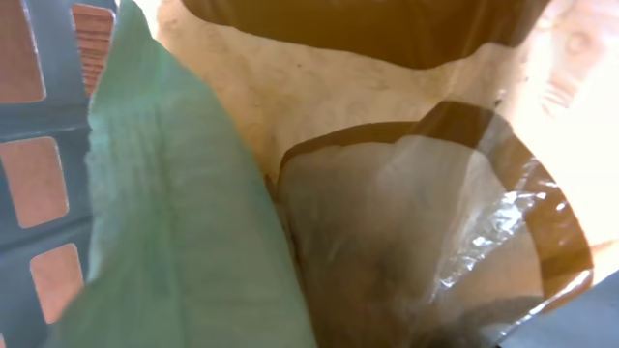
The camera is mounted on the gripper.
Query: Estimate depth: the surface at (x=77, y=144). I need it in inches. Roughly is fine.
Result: 4 in.
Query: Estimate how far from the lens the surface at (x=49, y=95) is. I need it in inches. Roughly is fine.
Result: 4 in.
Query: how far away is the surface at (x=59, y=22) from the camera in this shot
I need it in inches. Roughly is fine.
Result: 3 in.
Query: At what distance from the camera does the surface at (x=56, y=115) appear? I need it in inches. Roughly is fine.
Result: 4 in.
